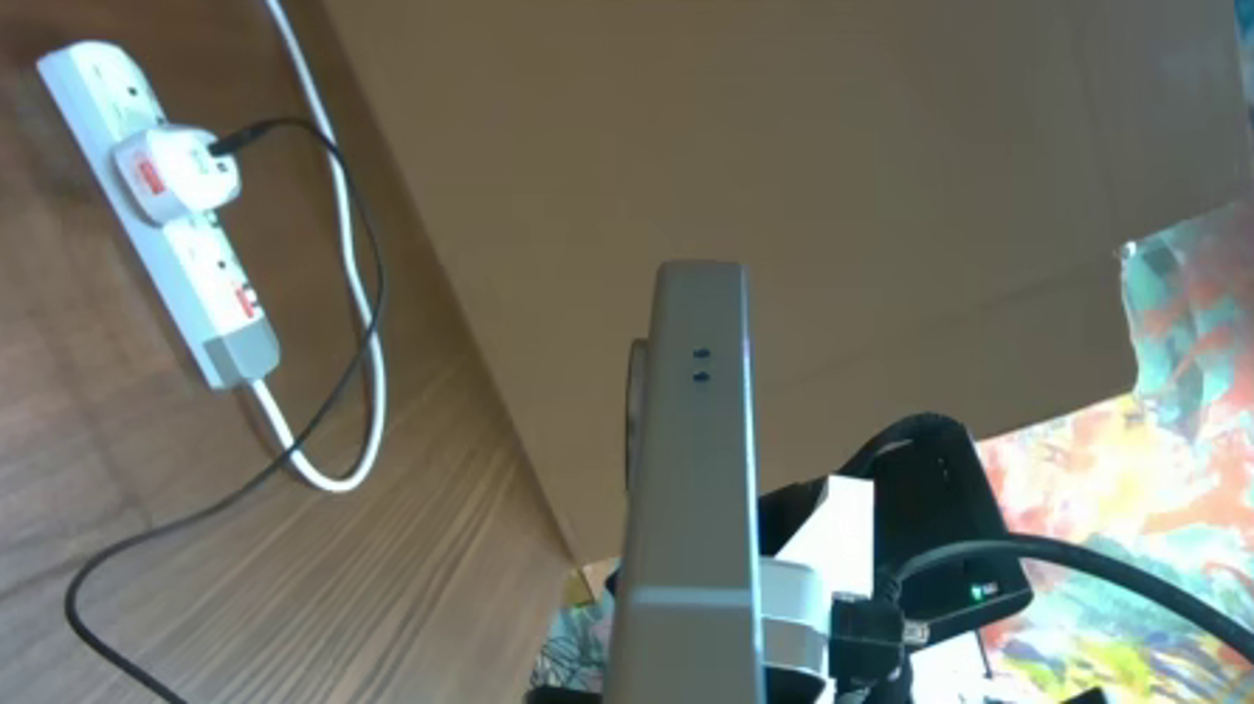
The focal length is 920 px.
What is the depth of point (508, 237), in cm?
94.4
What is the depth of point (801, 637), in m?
0.176
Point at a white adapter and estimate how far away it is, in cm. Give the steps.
Pixel: (94, 80)
Opposite edges: (128, 231), (234, 173)
Apparent size = √((234 - 128)² + (231 - 173)²) = 121 px
True size ≈ 6.8 cm
Distance from the camera = focal length × true size / apparent size = 920 × 6.8 / 121 = 51.7 cm
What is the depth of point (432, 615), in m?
0.735
